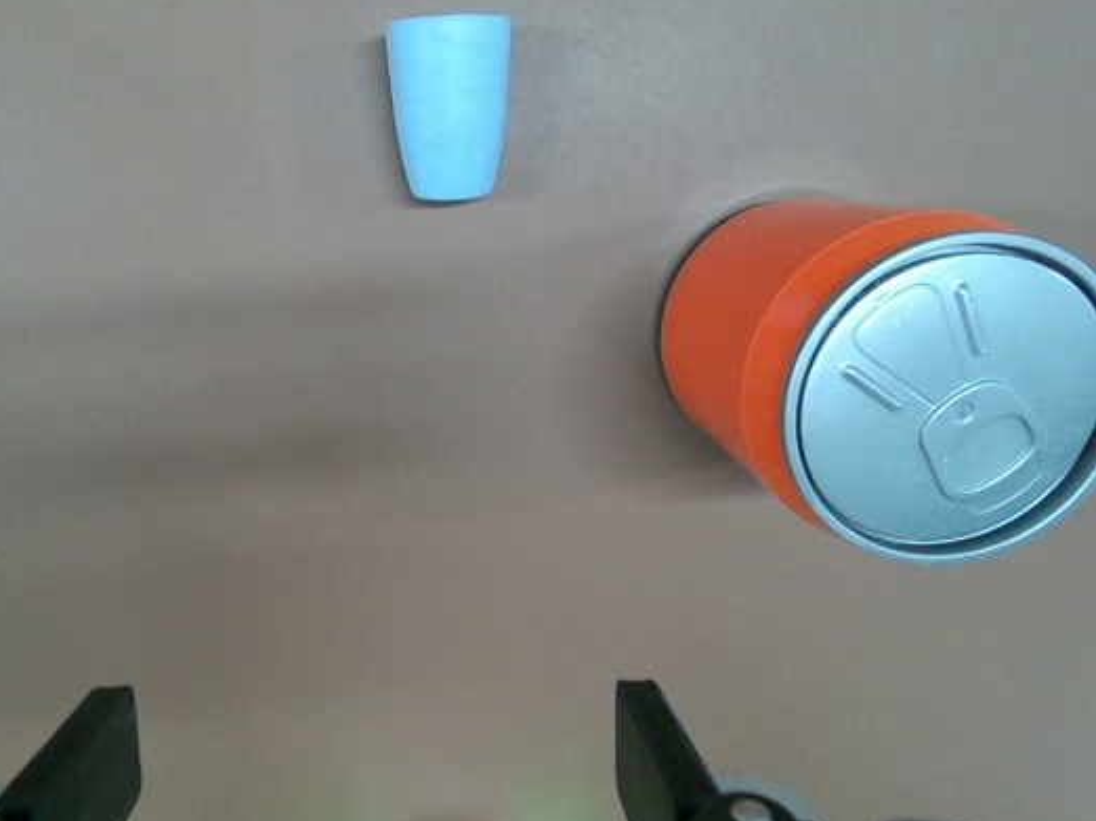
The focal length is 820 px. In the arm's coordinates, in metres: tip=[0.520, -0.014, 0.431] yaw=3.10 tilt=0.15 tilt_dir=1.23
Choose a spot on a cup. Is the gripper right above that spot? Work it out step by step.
Cup: pixel (448, 108)
Spot straight below the gripper: (436, 325)
Gap right in the image ≈ 0.010 m
Gap up in the image ≈ 0.142 m
Image right, in the arm's axes = (cos(yaw), sin(yaw)) = (cos(3.10), sin(3.10)) = (-0.999, 0.042)
Image up, in the arm's axes = (-sin(yaw), cos(yaw)) = (-0.042, -0.999)
Move = gap right * image right + gap up * image up = 0.010 * (-0.999, 0.042) + 0.142 * (-0.042, -0.999) = (-0.016, -0.141) m
Target = tip + move = (0.520, -0.014) + (-0.016, -0.141) = (0.504, -0.155) m
Distance to move = sqrt((-0.016)^2 + (-0.141)^2) = 0.142 m
Lined up (within 0.02 m)? 0.142 >= 0.02, so no
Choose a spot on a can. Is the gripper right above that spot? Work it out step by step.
Can: pixel (868, 385)
Spot straight below the gripper: (436, 325)
Gap right in the image ≈ 0.211 m
Gap up in the image ≈ 0.004 m
Image right, in the arm's axes = (cos(yaw), sin(yaw)) = (cos(3.10), sin(3.10)) = (-0.999, 0.042)
Image up, in the arm's axes = (-sin(yaw), cos(yaw)) = (-0.042, -0.999)
Move = gap right * image right + gap up * image up = 0.211 * (-0.999, 0.042) + 0.004 * (-0.042, -0.999) = (-0.211, 0.005) m
Target = tip + move = (0.520, -0.014) + (-0.211, 0.005) = (0.309, -0.009) m
Distance to move = sqrt((-0.211)^2 + 0.005^2) = 0.211 m
Lined up (within 0.02 m)? 0.211 >= 0.02, so no
